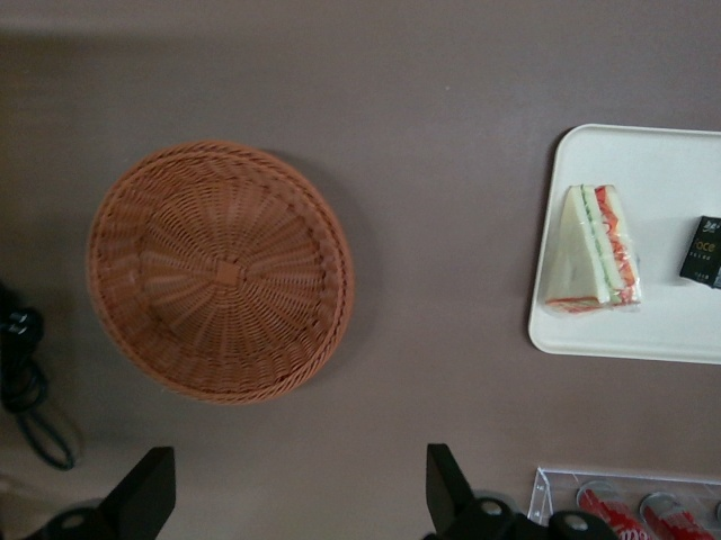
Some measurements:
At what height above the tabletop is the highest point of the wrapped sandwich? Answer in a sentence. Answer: The top of the wrapped sandwich is 9.0 cm above the tabletop.
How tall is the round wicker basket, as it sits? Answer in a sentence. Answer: As it sits, the round wicker basket is 5.6 cm tall.
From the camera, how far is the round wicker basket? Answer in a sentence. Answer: The estimated depth of the round wicker basket from the camera is 52.1 cm.
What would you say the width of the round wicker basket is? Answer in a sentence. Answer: The width across the round wicker basket works out to 29.5 cm.
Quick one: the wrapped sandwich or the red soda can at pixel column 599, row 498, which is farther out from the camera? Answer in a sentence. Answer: As for the red soda can at pixel column 599, row 498 and the wrapped sandwich, the farther away is the red soda can.
